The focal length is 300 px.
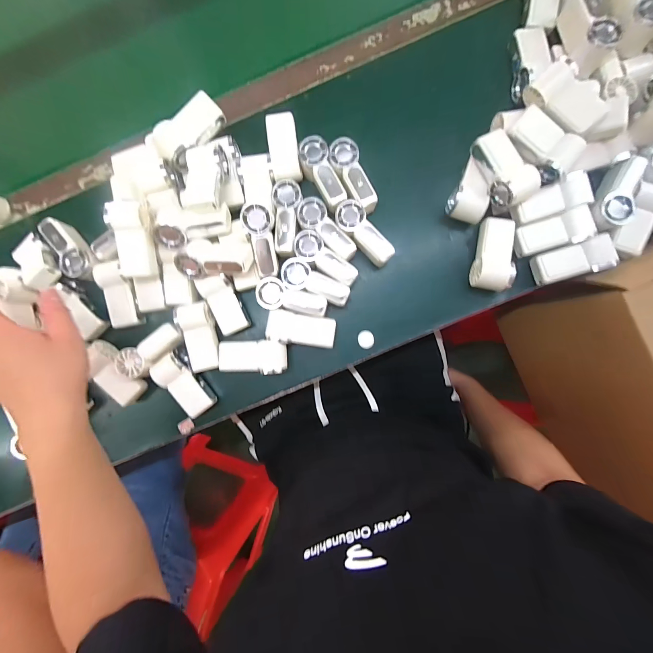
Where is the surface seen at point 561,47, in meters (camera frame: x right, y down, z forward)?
(0.300, -0.355, 0.381)

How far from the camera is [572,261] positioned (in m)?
0.384

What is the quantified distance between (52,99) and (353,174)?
21.95 inches

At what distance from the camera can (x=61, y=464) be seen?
0.299 m

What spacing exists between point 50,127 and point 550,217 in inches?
32.39

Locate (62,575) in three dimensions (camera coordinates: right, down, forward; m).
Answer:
(-0.257, 0.242, 0.291)

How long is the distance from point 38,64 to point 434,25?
624 mm

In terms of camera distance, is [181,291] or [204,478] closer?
[181,291]

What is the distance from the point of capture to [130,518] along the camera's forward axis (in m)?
0.340

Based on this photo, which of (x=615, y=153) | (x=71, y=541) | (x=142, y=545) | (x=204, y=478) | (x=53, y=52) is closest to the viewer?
(x=71, y=541)

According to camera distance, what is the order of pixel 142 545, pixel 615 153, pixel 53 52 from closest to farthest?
pixel 142 545 → pixel 615 153 → pixel 53 52

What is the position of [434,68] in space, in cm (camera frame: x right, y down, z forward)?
(14.9, -35.9, 41.6)

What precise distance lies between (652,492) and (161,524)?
2.655 feet

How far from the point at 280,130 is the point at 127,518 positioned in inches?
20.42

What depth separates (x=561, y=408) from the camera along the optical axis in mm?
530

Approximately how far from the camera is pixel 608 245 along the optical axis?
0.376m

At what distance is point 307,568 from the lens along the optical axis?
25.7cm

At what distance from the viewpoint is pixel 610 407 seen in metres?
0.435

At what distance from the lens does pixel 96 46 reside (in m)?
0.501

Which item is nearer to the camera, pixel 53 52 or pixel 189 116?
pixel 189 116

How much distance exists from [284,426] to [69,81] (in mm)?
697

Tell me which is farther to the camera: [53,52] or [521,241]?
[53,52]

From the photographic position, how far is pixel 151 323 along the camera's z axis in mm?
462
